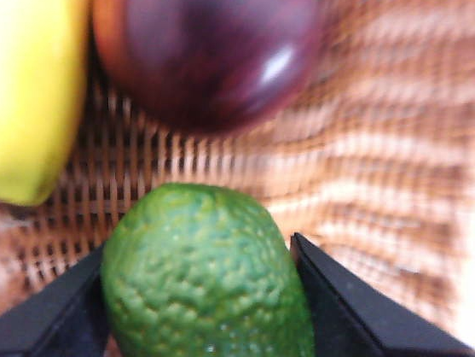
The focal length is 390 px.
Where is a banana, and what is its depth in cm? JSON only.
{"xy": [10, 58], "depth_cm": 10.5}
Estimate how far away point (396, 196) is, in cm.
15.1
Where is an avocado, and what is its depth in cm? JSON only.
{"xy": [202, 283], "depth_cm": 7.7}
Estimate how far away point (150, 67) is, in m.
0.104
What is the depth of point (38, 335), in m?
0.072
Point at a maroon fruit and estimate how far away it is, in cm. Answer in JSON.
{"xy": [202, 32], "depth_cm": 9.8}
